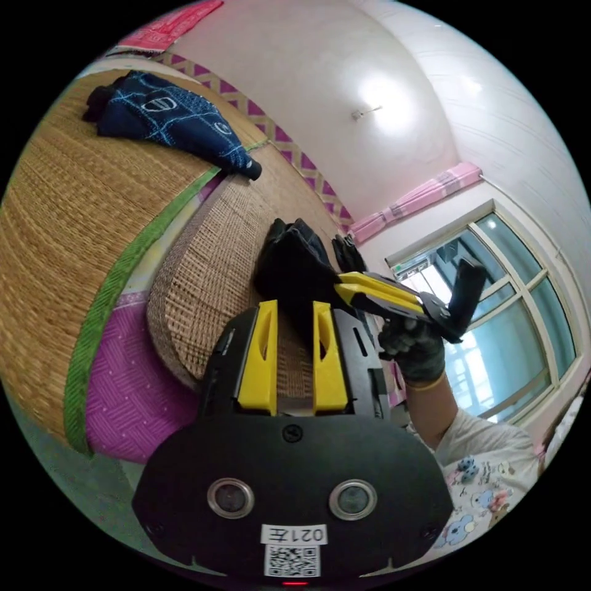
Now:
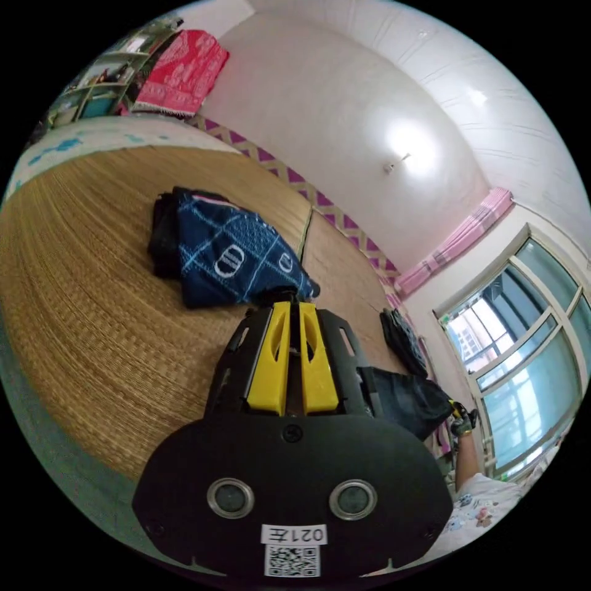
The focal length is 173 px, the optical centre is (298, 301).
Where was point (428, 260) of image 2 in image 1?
[384, 211]
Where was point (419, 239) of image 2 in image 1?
[378, 190]
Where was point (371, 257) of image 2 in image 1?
[326, 202]
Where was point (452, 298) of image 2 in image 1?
[406, 249]
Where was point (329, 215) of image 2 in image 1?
[286, 151]
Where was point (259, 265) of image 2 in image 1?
[191, 115]
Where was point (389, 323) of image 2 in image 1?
[342, 247]
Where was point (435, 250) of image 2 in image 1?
[393, 203]
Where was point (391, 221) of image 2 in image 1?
[352, 167]
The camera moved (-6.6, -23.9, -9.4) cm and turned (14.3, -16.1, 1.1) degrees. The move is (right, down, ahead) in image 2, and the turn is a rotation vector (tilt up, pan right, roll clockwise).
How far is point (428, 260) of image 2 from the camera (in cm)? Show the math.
In image 1: (384, 211)
Lens distortion: too large to triangulate
Estimated depth ≈ 218.6 cm
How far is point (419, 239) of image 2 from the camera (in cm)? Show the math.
In image 1: (378, 190)
Lens distortion: too large to triangulate
Estimated depth ≈ 223.3 cm
